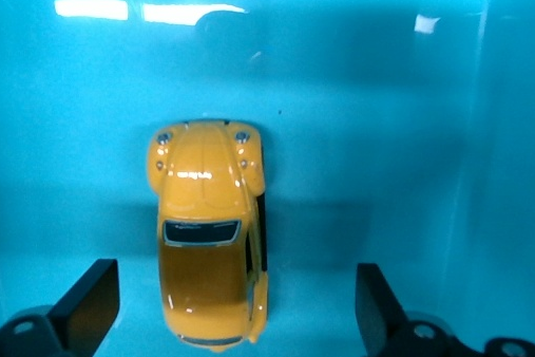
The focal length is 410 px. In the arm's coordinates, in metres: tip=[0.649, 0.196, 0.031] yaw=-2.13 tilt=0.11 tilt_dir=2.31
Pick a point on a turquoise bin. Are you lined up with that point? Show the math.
Turquoise bin: pixel (19, 85)
Going straight down, the gripper lands at: (238, 287)
Gap right in the picture ≈ -0.098 m
Gap up in the picture ≈ 0.081 m
Picture right, in the arm's axes = (cos(yaw), sin(yaw)) = (cos(-2.13), sin(-2.13)) = (-0.531, -0.848)
Picture up, in the arm's axes = (-sin(yaw), cos(yaw)) = (0.848, -0.531)
Move = gap right * picture right + gap up * picture up = -0.098 * (-0.531, -0.848) + 0.081 * (0.848, -0.531) = (0.121, 0.040) m
Goal = tip + move = (0.649, 0.196) + (0.121, 0.040) = (0.770, 0.236) m
Distance to move = sqrt(0.121^2 + 0.040^2) = 0.127 m
Lined up (within 0.02 m)? 0.127 >= 0.02, so no
